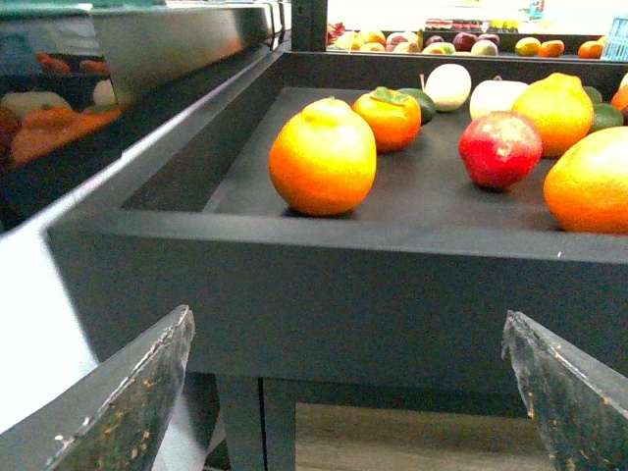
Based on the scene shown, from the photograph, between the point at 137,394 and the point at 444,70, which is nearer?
the point at 137,394

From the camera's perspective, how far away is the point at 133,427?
7.4 centimetres

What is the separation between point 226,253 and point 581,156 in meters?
0.257

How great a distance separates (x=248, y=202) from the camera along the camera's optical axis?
0.342 m

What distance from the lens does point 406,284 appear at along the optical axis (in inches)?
7.07

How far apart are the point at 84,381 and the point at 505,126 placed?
38.1 cm

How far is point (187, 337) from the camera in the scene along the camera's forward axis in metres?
0.096

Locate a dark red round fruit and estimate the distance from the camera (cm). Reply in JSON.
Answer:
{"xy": [501, 148], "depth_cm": 35.0}

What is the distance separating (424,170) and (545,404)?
0.374 meters

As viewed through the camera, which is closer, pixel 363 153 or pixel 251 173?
pixel 363 153

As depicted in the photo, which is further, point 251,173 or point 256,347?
point 251,173

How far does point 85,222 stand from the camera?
0.601ft

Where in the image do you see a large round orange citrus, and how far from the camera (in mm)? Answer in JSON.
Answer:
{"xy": [324, 157], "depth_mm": 280}

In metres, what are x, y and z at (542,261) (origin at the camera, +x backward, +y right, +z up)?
(-0.170, 0.100, -0.010)

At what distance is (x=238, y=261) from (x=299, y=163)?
12.6 cm

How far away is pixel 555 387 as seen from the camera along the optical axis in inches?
3.20

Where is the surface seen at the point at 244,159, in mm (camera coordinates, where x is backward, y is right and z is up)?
(-444, -78, 91)

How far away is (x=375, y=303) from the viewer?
0.609ft

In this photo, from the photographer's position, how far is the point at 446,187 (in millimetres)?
391
